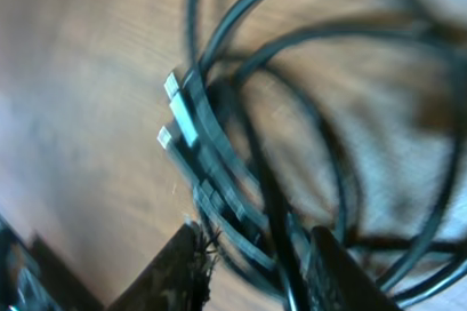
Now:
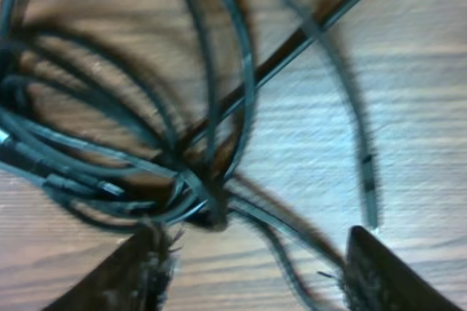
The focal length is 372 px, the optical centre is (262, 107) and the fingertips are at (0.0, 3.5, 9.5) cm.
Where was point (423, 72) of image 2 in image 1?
out of view
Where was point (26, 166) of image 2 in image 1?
[193, 164]
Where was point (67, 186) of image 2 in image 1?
[214, 198]
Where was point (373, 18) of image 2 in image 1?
out of view
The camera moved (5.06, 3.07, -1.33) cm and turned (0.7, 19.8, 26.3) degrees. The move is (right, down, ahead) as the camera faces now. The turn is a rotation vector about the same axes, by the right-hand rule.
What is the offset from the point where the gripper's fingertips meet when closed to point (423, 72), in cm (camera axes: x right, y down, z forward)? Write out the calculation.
Same point in image 1: out of view, so can't triangulate
Estimated depth ≈ 12.8 cm
Right of the camera = (x - centre x) × depth / focal length = (423 - 262) × 12.8 / 372 = 5.5 cm
Down from the camera = (y - centre y) × depth / focal length = (72 - 107) × 12.8 / 372 = -1.2 cm
From the fingertips = (right, down, depth) - fingertips = (5.5, -1.2, 12.8) - (0.0, 3.5, 9.5) = (5.5, -4.7, 3.3) cm
Is that point where the fingertips would close? no
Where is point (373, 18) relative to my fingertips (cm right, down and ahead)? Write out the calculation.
Same point in image 1: out of view, so can't triangulate
Estimated depth ≈ 12.0 cm
Right of the camera = (x - centre x) × depth / focal length = (373 - 262) × 12.0 / 372 = 3.6 cm
Down from the camera = (y - centre y) × depth / focal length = (18 - 107) × 12.0 / 372 = -2.9 cm
From the fingertips = (right, down, depth) - fingertips = (3.6, -2.9, 12.0) - (0.0, 3.5, 9.5) = (3.6, -6.4, 2.5) cm
Is that point where the fingertips would close? no
